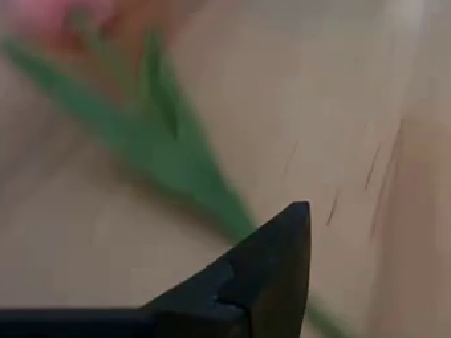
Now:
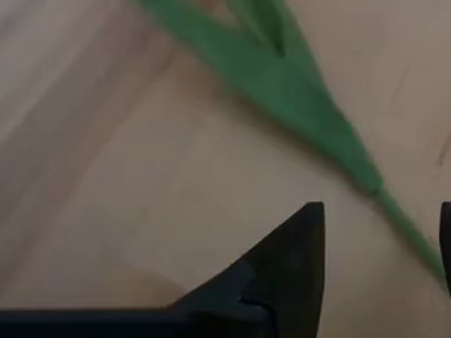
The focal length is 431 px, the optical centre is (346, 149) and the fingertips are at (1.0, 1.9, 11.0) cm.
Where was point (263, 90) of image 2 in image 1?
[165, 170]
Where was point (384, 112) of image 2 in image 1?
[273, 183]
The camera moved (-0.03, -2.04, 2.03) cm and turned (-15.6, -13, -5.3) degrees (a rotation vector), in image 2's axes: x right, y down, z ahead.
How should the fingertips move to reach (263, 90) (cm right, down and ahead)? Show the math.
Same point in image 1: (165, 170)
Lens distortion: small
Corrected for the turn = (165, 170) rotated by (15.6, 13, 5.3) degrees = (273, 41)
Shift in y = 41 - 90 = -49 px
Pixels from centre = 41 - 149 = -108 px
Depth = (focal length * move down - pixels from centre * move ahead) / shift = (431 * (-2.04) - (-108) * 2.03) / (-49) = (-879.24 - (-219.24)) / (-49) = -660 / (-49) = 13.5 cm
Right of the camera = (x - centre x) * depth / focal length = (263 - 346) * 13.5 / 431 = -2.6 cm
Down from the camera = (y - centre y) * depth / focal length = (90 - 149) * 13.5 / 431 = -1.8 cm
Offset = (right, down, depth) - fingertips = (-2.6, -1.8, 13.5) - (1.0, 1.9, 11.0) = (-3.6, -3.7, 2.5) cm
Between the fingers? no
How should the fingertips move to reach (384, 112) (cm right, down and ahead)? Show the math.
Same point in image 1: (273, 183)
Lens distortion: small
Corrected for the turn = (273, 183) rotated by (15.6, 13, 5.3) degrees = (374, 62)
Shift in y = 62 - 112 = -50 px
Pixels from centre = 62 - 149 = -87 px
Depth = (focal length * move down - pixels from centre * move ahead) / shift = (431 * (-2.04) - (-87) * 2.03) / (-50) = (-879.24 - (-176.61)) / (-50) = -702.63 / (-50) = 14.1 cm
Right of the camera = (x - centre x) * depth / focal length = (384 - 346) * 14.1 / 431 = 1.2 cm
Down from the camera = (y - centre y) * depth / focal length = (112 - 149) * 14.1 / 431 = -1.2 cm
Offset = (right, down, depth) - fingertips = (1.2, -1.2, 14.1) - (1.0, 1.9, 11.0) = (0.2, -3.1, 3.1) cm
Between the fingers? no
